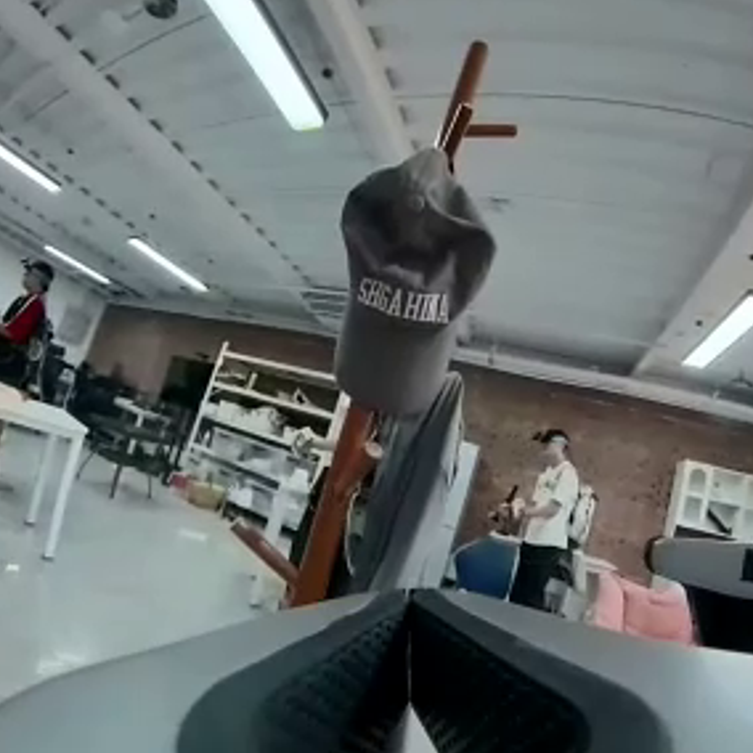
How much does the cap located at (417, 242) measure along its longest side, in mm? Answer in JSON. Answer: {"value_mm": 266}
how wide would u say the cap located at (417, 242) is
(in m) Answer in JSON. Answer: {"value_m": 0.12}
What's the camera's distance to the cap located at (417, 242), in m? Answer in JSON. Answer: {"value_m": 0.35}
